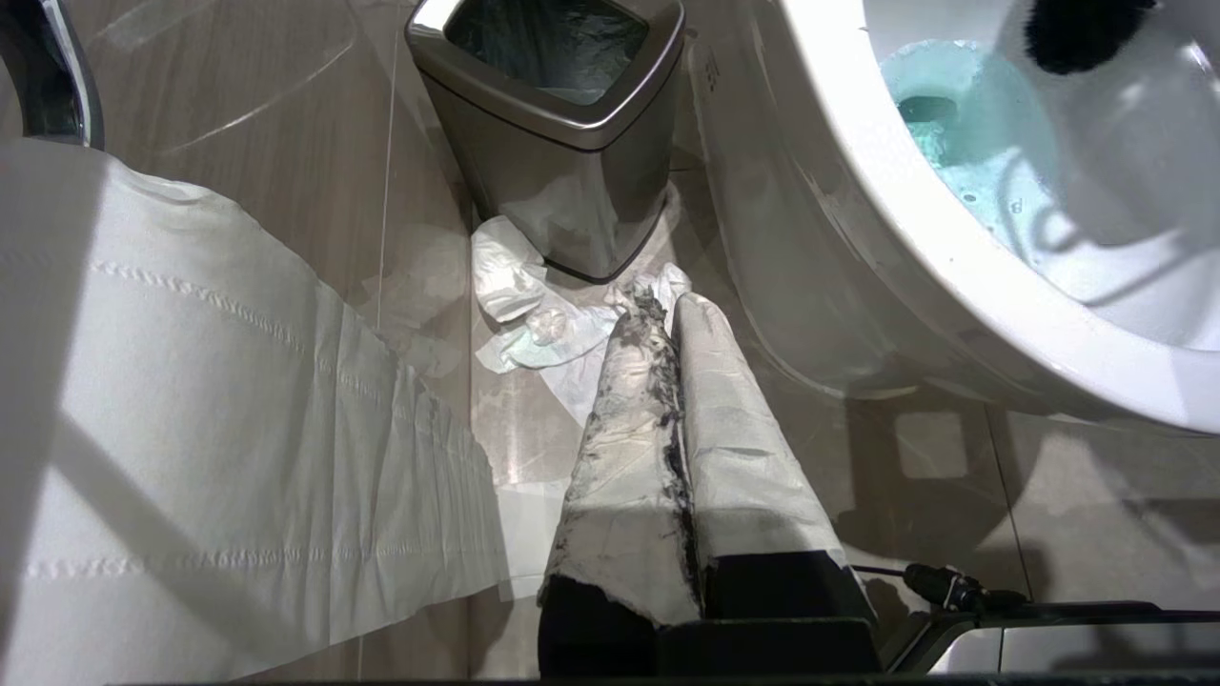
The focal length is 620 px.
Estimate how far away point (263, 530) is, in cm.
14.3
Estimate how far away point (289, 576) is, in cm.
15.1
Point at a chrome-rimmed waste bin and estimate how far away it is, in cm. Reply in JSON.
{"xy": [563, 143], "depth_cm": 55.0}
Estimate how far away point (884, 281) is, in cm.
39.9
